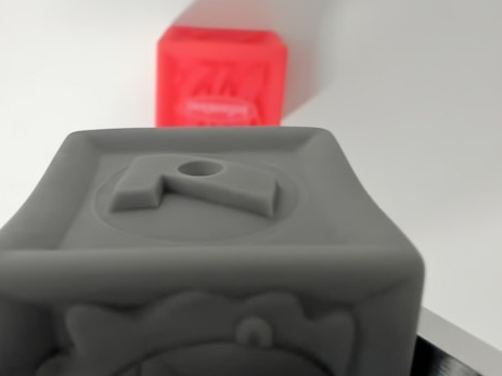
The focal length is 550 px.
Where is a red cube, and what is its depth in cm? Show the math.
Position in the image: (220, 77)
Edge pixels: (157, 76), (284, 79)
Span in pixels = sqrt((284 - 157)^2 + (79 - 76)^2) = 127 px
True span: about 5.3 cm
Depth = focal length * true span / span in pixels = 550 * 5.3 / 127 = 23.0 cm
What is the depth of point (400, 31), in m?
0.273
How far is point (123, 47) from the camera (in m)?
0.277
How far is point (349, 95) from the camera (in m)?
0.283
